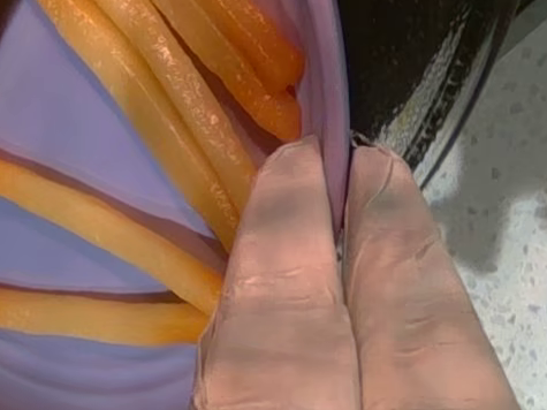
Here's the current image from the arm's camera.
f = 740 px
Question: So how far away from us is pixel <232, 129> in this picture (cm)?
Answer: 15.2cm

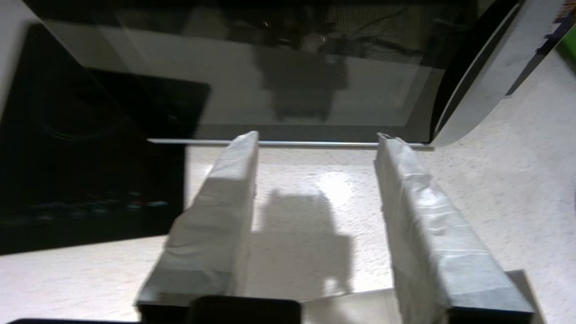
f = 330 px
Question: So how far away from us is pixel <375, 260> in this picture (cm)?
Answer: 37.7cm

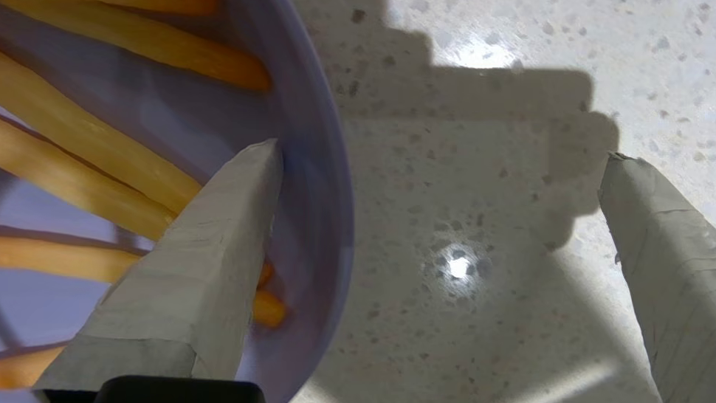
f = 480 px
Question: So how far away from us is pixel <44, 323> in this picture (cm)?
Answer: 17.0cm

